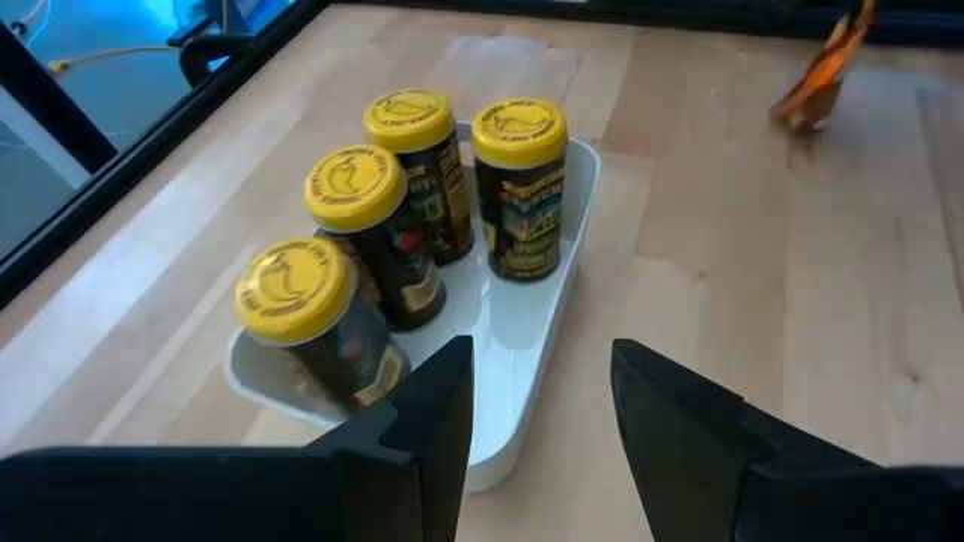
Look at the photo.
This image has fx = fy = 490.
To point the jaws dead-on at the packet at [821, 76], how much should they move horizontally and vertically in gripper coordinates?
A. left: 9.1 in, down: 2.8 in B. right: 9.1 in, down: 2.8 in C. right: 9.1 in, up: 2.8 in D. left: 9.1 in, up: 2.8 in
C
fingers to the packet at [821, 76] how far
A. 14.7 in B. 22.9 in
A
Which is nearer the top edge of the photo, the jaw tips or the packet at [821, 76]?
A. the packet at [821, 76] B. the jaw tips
A
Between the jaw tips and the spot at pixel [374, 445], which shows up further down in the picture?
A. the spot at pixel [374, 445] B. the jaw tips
A
